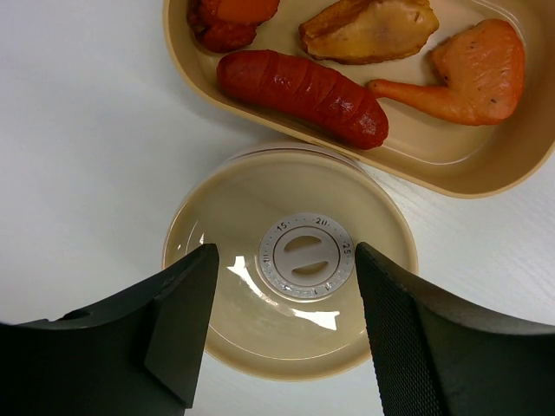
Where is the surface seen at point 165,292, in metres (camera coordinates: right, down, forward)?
(-0.032, 0.023, 0.092)

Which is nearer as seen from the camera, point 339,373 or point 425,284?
point 425,284

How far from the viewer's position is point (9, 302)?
24.7 centimetres

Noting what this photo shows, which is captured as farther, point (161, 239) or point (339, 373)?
point (161, 239)

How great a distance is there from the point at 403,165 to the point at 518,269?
113 millimetres

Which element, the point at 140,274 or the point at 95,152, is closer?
the point at 95,152

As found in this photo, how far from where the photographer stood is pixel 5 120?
0.666 ft

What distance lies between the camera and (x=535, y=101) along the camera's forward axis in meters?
0.168

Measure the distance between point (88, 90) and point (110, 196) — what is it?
0.212 ft

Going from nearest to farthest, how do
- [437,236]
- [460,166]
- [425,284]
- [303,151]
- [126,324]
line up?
[126,324] → [425,284] → [303,151] → [460,166] → [437,236]

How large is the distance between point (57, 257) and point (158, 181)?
96 mm

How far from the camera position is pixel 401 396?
8.8cm

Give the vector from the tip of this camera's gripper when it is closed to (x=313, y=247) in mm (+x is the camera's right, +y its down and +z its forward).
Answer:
(13, -2, 2)

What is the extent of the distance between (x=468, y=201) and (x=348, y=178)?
0.112 meters

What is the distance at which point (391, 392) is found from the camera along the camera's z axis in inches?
3.87

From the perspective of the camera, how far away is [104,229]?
8.83 inches

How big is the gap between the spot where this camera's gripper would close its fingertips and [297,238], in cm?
0.8

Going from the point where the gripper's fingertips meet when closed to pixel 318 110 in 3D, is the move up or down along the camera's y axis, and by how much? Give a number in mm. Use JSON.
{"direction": "up", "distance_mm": 68}

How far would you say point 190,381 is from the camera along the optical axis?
11.1 centimetres

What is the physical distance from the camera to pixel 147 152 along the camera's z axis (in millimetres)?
206

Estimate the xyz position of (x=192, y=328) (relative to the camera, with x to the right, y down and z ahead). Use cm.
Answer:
(-3.0, 4.0, 11.3)

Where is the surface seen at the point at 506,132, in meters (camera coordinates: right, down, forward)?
(0.120, -0.041, 0.179)

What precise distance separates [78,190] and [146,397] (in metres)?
0.178

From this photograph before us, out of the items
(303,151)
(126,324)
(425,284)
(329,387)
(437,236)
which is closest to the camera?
(126,324)

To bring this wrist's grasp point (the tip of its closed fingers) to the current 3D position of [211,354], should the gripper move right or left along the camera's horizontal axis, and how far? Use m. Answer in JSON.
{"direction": "left", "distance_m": 0.035}

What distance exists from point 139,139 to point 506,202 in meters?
0.228

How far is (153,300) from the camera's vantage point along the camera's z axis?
0.086 meters
